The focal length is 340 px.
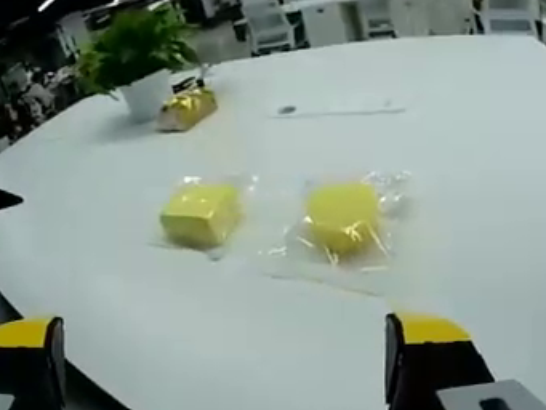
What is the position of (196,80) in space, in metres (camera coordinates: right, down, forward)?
(-0.259, -0.428, 1.088)

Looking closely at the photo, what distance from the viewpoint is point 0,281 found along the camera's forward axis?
17.05 inches

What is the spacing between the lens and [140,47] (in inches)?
30.86

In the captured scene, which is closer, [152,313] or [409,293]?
[409,293]

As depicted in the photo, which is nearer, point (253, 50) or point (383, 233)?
point (383, 233)

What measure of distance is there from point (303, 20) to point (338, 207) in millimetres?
3207

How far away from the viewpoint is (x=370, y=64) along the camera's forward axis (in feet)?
2.740

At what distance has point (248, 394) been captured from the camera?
0.239m

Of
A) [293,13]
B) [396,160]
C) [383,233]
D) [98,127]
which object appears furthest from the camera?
[293,13]

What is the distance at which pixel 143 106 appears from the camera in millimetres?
884

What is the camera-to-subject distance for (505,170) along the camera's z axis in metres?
0.361

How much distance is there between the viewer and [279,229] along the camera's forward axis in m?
0.399

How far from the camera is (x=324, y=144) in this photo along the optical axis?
1.759 feet

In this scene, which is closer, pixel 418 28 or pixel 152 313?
pixel 152 313

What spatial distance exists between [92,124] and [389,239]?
1211 mm

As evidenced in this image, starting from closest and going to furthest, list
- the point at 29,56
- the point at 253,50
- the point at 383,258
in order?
the point at 383,258, the point at 253,50, the point at 29,56

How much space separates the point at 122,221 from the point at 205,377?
32.6cm

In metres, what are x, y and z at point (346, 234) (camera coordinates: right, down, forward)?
(0.073, 0.030, 0.329)

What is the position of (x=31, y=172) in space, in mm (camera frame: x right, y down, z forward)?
(-786, -93, 899)

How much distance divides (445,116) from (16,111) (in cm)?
586.3

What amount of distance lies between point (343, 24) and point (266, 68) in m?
2.313

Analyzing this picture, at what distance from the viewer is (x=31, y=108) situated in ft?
13.897

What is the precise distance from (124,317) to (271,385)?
0.186 meters
